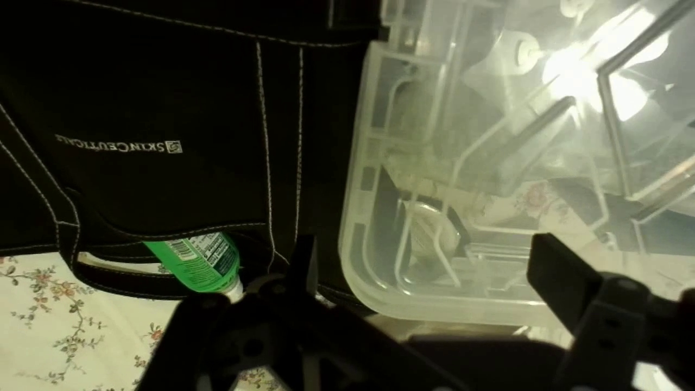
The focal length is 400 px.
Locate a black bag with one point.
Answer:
[163, 184]

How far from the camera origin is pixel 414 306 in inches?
8.61

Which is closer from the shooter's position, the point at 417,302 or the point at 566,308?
the point at 566,308

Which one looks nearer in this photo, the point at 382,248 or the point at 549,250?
the point at 549,250

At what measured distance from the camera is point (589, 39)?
205 millimetres

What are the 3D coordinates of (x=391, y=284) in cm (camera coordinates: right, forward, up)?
(2.2, 21.5, -4.7)

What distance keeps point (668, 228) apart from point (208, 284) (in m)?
0.37

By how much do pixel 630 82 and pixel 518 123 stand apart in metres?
0.06

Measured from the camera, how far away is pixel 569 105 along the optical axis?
8.70 inches

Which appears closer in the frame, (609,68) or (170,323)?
(170,323)

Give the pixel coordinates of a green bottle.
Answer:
(203,260)

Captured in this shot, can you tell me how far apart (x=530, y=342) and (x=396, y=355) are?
0.04m

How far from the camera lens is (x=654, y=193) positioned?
264 millimetres

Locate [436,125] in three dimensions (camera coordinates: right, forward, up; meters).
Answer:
(0.048, 0.218, 0.039)

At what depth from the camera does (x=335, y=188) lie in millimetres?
304

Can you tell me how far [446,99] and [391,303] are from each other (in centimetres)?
11.3

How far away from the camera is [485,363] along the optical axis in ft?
0.29

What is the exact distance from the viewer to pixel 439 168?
0.764 ft

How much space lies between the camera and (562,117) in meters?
0.23
